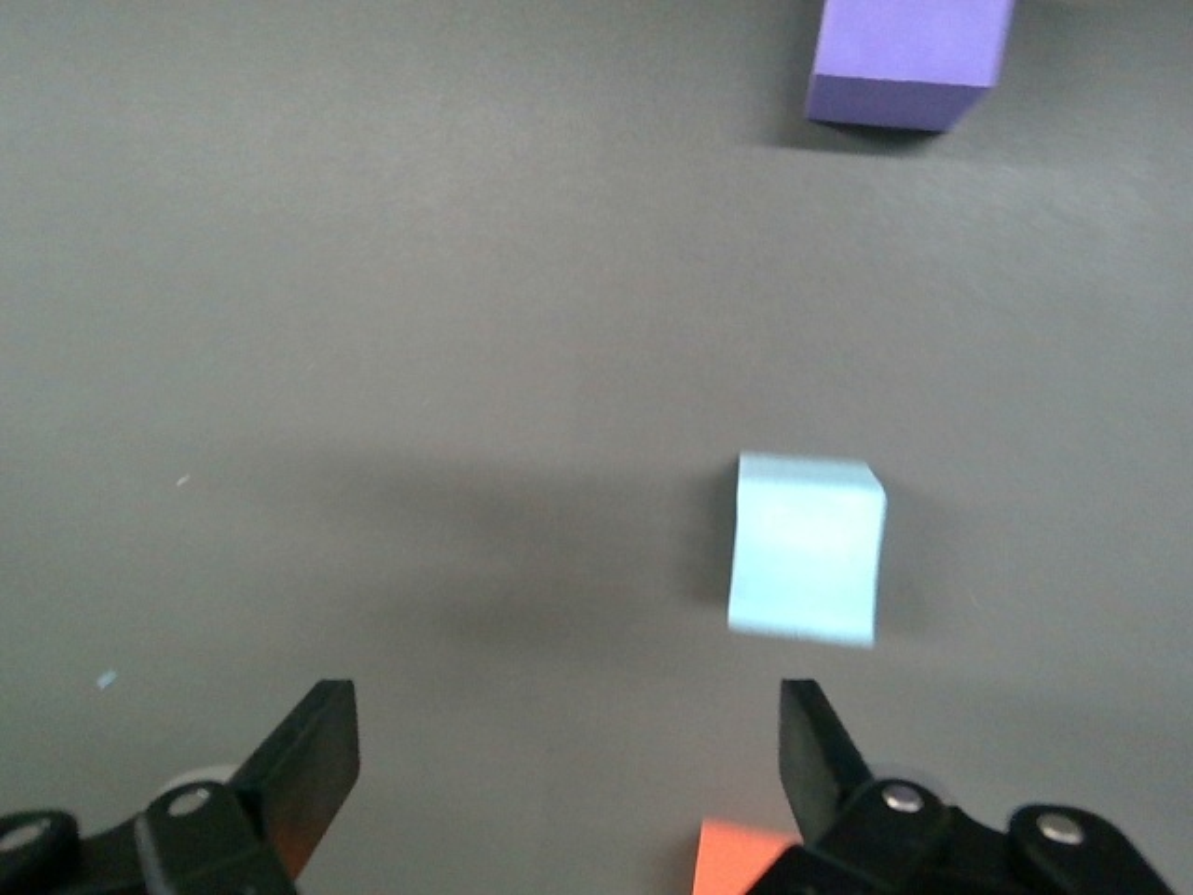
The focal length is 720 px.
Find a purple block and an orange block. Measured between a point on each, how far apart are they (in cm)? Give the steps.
Purple block: pixel (912, 62), depth ≈ 26.1 cm
Orange block: pixel (737, 860), depth ≈ 36.0 cm
Difference in the image plane ≈ 35.1 cm
Depth difference = 36.0 - 26.1 = 9.9 cm
Straight-line distance = √(difference in the image plane² + depth difference²) = √(35.1² + 9.9²) = 36.5 cm
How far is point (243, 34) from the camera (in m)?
0.366
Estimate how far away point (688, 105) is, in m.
0.328
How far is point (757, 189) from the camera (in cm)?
32.8
